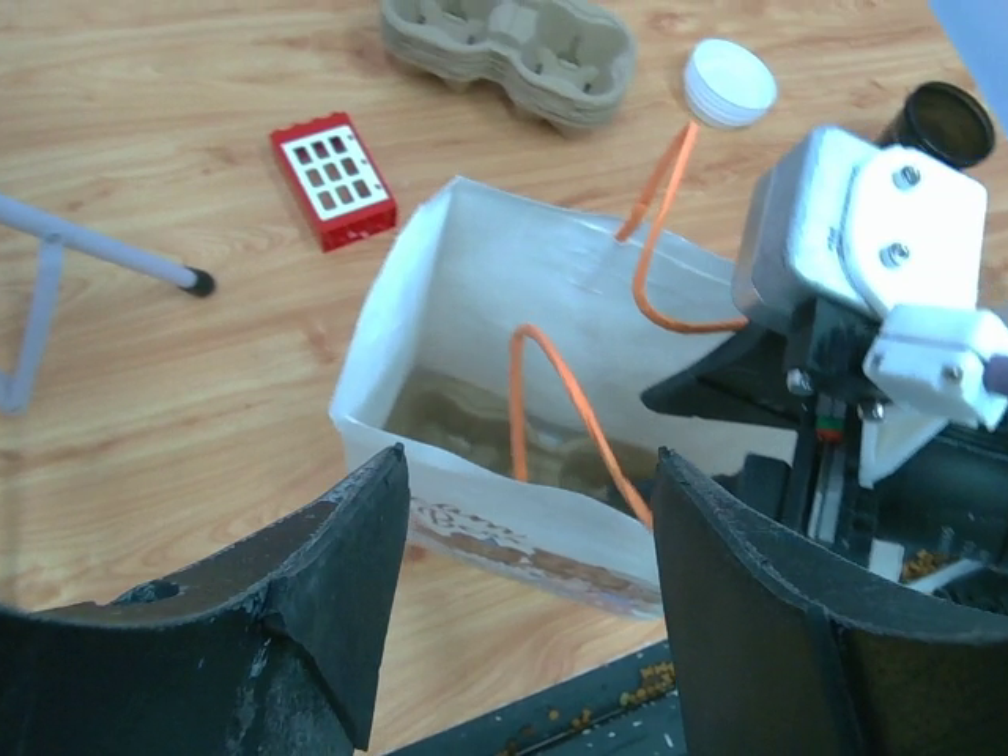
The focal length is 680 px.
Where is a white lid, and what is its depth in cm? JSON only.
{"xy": [726, 77], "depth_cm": 65.0}
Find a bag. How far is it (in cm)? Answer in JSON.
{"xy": [503, 260], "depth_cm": 33.2}
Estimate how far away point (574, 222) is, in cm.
30.6
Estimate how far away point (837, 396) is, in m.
0.15
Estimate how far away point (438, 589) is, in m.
0.47
